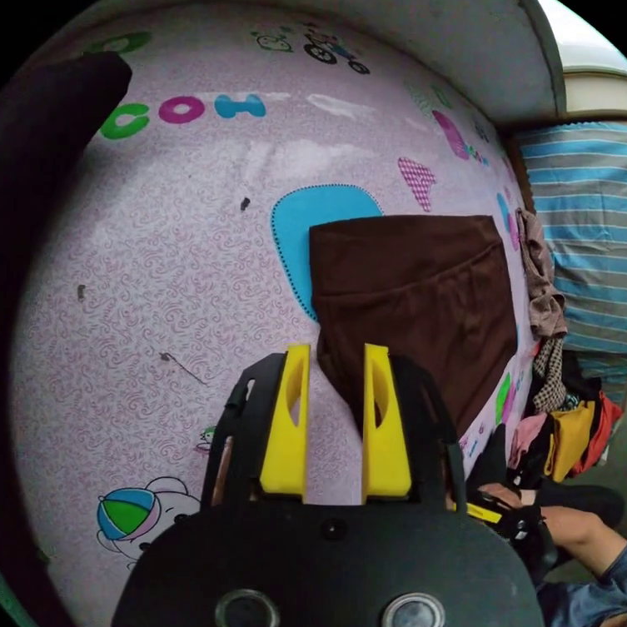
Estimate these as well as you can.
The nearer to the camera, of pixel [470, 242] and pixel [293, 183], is pixel [293, 183].
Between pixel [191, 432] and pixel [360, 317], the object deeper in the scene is pixel [360, 317].
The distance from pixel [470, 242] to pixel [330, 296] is 31.9 centimeters.
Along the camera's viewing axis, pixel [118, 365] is 12.3 centimeters out.
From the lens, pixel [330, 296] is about 20.2 centimeters away.
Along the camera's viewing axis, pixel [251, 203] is 17.7 centimeters out.
